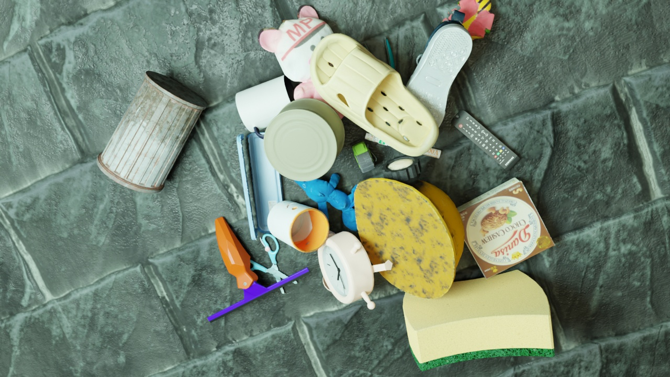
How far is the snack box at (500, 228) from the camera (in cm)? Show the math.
Opposite edges: (484, 193), (519, 263)
Real size across the line of sight ≈ 15.0 cm
Apparent size = √((519 − 484)² + (263 − 193)²) = 78 px
Focal length ≈ 480 px
Depth = focal length × real size / apparent size = 480 × 15.0 / 78 = 92.3 cm
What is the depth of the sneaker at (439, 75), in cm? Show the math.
Opposite edges: (461, 13), (423, 105)
Real size across the line of sight ≈ 17.8 cm
Apparent size = √((461 − 423)² + (105 − 13)²) = 100 px
Depth = focal length × real size / apparent size = 480 × 17.8 / 100 = 85.4 cm
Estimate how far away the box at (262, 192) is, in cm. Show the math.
Opposite edges: (253, 132), (268, 232)
Real size across the line of sight ≈ 19.7 cm
Apparent size = √((268 − 253)² + (232 − 132)²) = 101 px
Depth = focal length × real size / apparent size = 480 × 19.7 / 101 = 93.6 cm
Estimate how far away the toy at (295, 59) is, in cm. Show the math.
Opposite edges: (277, 28), (323, 101)
Real size across the line of sight ≈ 15.5 cm
Apparent size = √((323 − 277)² + (101 − 28)²) = 86 px
Depth = focal length × real size / apparent size = 480 × 15.5 / 86 = 86.5 cm
